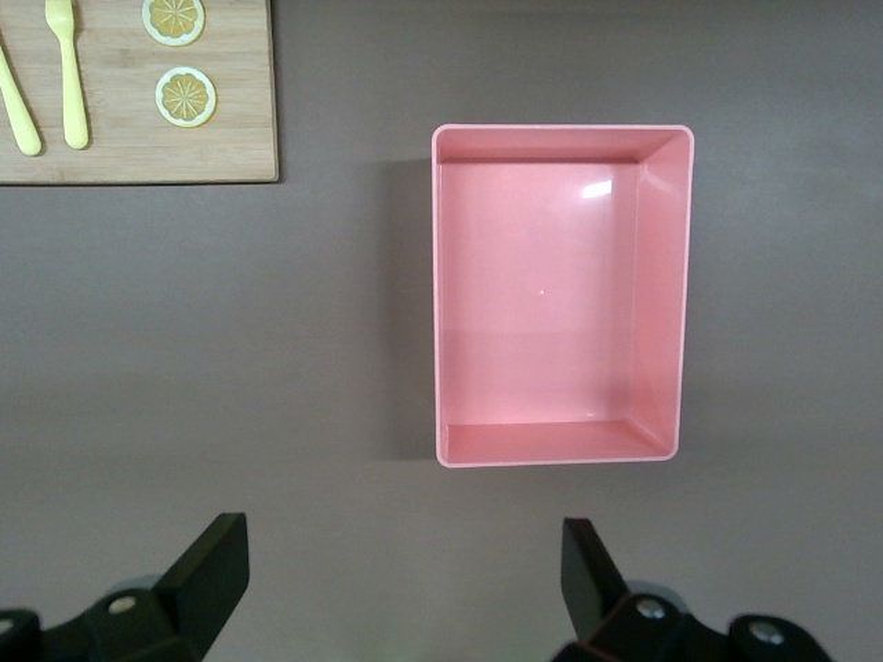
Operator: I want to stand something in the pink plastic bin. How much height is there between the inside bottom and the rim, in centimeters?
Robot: 9.6 cm
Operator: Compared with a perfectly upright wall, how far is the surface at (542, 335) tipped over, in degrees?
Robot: 90 degrees
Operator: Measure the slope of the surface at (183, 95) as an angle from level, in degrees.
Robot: 0 degrees
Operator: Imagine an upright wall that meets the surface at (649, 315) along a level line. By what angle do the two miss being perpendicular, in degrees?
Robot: 87 degrees
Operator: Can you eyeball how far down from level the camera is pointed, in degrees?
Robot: 82 degrees
